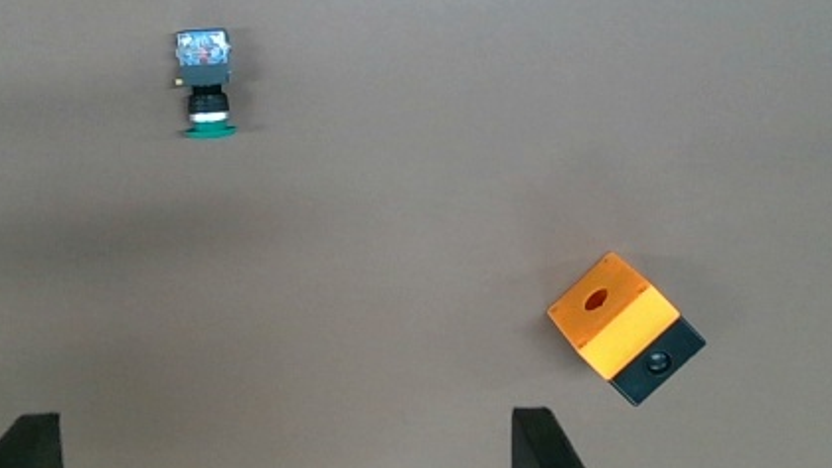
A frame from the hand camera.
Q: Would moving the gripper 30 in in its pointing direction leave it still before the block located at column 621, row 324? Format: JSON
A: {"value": false}
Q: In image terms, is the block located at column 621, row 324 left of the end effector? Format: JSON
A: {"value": false}
